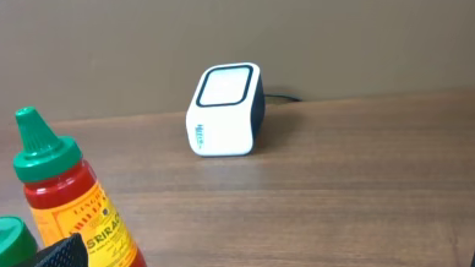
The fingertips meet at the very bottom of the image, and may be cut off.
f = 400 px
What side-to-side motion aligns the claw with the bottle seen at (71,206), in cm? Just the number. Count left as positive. +13.9
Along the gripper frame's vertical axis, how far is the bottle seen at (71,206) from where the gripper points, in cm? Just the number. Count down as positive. +9.5
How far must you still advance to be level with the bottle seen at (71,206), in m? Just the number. 0.141
